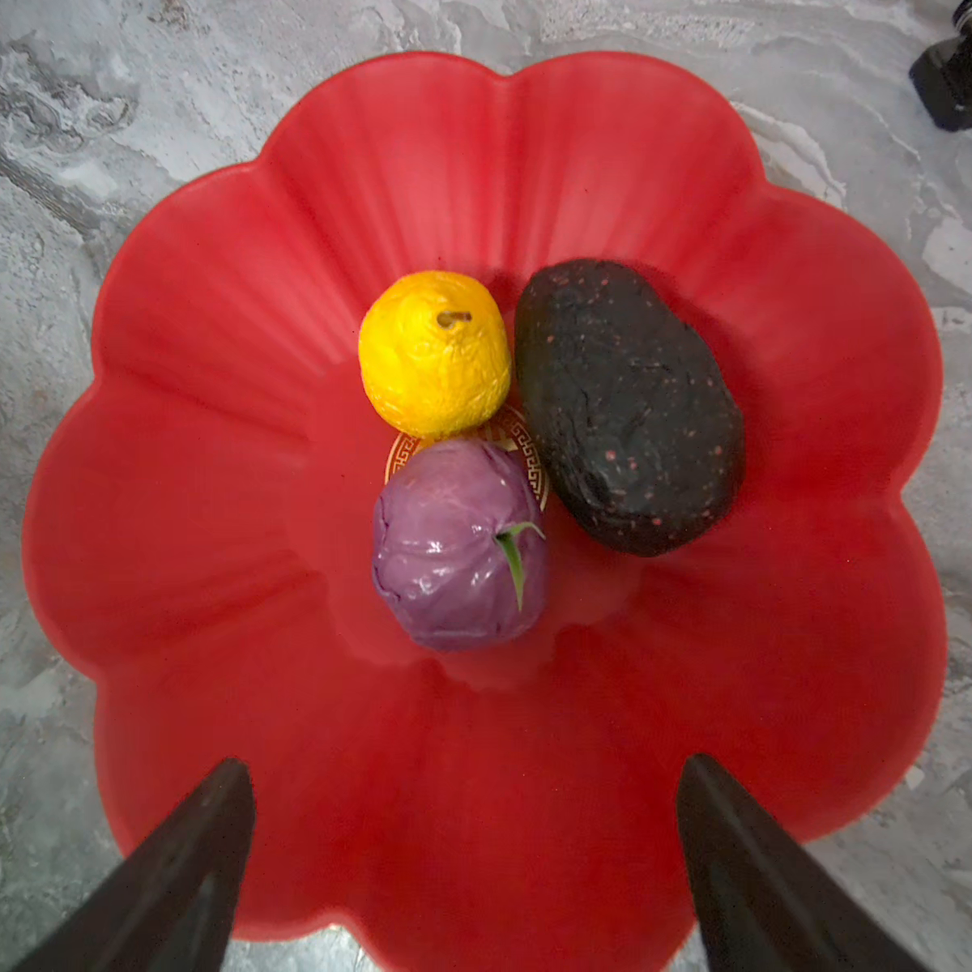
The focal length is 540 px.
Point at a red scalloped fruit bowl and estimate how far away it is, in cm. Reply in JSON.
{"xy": [227, 294], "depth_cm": 19.8}
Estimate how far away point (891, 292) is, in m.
0.141
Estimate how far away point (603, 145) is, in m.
0.179
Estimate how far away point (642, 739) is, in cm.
14.8
